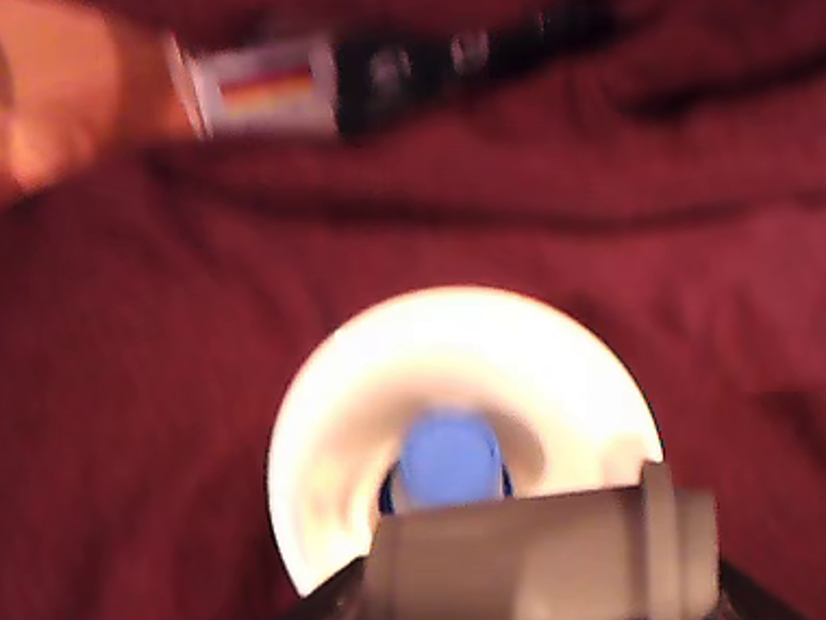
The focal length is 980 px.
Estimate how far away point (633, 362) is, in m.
0.301
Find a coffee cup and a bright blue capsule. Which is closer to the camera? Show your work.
Coffee cup: pixel (333, 405), depth ≈ 20.9 cm
Bright blue capsule: pixel (444, 457), depth ≈ 23.4 cm
Comparison: 20.9 < 23.4
Closer: coffee cup
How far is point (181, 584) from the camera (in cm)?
25.8
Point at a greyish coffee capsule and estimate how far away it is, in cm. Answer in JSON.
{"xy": [527, 597], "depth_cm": 11.5}
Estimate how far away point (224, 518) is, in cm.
26.5
